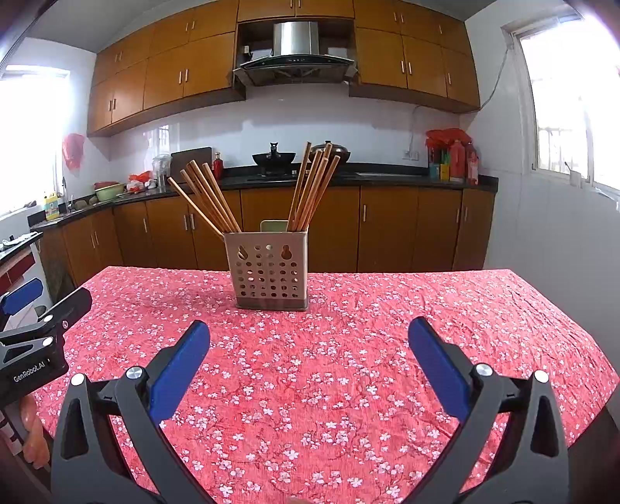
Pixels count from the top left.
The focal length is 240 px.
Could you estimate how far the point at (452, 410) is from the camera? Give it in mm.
61 millimetres

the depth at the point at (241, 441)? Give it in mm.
175 millimetres

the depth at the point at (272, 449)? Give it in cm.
17.0 centimetres

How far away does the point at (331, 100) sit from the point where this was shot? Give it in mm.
1718 millimetres

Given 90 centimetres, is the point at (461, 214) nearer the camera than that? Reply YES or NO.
NO

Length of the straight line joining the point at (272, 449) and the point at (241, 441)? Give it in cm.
3.2 centimetres

